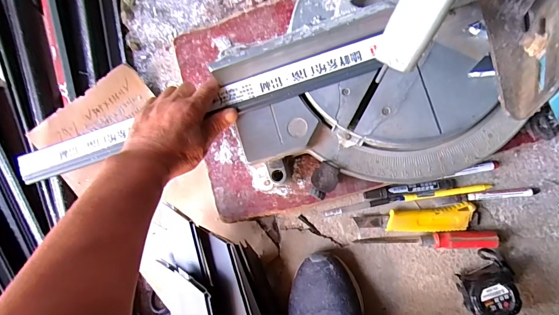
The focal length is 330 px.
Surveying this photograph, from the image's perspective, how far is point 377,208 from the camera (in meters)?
0.517

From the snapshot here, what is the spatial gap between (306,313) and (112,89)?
0.454 m

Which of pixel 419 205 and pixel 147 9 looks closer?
pixel 419 205

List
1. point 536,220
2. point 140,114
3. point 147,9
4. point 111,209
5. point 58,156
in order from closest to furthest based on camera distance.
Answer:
point 111,209
point 140,114
point 58,156
point 536,220
point 147,9

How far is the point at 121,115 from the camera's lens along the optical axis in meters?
0.533

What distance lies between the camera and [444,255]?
19.80 inches

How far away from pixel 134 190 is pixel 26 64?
405 millimetres

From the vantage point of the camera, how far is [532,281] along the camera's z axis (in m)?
0.489

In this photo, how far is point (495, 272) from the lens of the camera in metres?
0.460

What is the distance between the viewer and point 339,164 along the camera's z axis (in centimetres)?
44.1

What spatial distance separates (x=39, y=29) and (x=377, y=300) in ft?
2.319

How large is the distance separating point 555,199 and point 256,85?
46.3 centimetres

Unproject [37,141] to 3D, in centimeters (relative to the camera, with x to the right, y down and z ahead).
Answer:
(-37.0, -2.5, 50.4)

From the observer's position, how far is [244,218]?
0.502 m

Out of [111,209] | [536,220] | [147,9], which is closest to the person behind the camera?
[111,209]

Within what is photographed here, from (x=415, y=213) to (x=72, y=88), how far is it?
56.2cm

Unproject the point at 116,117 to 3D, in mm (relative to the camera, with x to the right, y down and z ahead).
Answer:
(-262, -63, 530)

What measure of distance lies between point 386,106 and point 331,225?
204 millimetres

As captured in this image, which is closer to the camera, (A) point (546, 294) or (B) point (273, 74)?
(B) point (273, 74)

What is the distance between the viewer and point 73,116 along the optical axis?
20.22 inches

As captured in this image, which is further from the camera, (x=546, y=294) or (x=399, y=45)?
(x=546, y=294)

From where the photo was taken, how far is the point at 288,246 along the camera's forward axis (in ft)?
1.711

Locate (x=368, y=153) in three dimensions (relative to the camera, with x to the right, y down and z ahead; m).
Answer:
(0.117, -0.005, 0.438)
